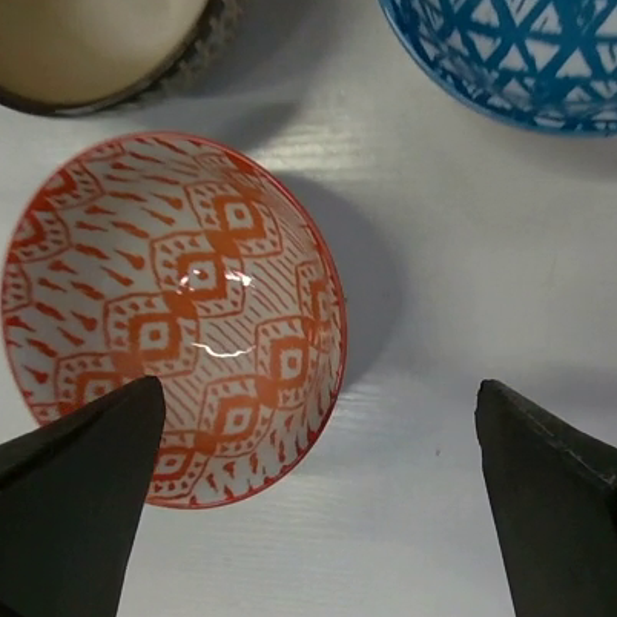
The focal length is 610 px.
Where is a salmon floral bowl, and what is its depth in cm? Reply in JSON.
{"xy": [163, 260], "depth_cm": 22.8}
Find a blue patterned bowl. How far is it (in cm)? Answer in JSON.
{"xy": [603, 45], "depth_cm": 18.6}
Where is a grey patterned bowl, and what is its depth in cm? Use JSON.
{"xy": [6, 19], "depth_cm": 20.5}
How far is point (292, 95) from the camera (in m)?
0.22
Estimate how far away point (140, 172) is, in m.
0.20
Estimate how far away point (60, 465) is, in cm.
9.6
